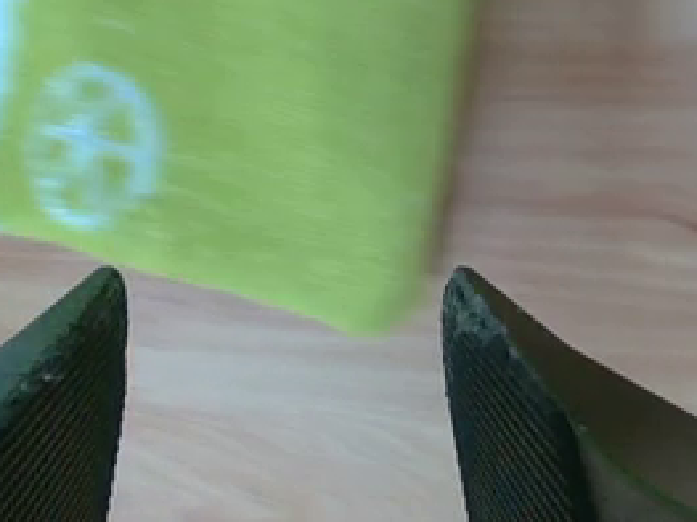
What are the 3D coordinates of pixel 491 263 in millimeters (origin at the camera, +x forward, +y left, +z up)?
(216, -29, 0)

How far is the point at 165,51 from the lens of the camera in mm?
199

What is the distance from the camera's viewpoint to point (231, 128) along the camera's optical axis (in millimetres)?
197

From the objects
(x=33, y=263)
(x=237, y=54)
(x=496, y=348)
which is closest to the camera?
(x=496, y=348)

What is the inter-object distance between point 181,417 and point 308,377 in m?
0.04

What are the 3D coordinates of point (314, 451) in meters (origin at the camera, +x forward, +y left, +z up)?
(0.250, 0.009, -0.045)

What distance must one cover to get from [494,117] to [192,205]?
0.202 feet

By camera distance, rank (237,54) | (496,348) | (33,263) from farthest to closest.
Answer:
(33,263) → (237,54) → (496,348)

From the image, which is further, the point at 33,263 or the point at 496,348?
the point at 33,263

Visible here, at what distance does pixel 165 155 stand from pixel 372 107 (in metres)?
0.04

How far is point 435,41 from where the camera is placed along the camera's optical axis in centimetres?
18.8

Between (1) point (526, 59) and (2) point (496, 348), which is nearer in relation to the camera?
(2) point (496, 348)

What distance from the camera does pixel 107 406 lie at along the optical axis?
0.13 meters

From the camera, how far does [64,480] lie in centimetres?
10.8

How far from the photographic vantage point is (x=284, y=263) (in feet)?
0.66

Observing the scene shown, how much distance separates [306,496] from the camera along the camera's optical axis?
256mm

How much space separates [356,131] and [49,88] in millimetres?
65

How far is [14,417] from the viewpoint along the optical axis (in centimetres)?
9.3

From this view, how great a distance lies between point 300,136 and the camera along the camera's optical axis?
0.640 ft

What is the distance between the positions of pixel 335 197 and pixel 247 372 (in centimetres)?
6.4

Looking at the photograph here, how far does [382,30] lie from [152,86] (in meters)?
0.05

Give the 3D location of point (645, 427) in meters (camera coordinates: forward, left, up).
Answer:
(0.094, -0.026, -0.014)
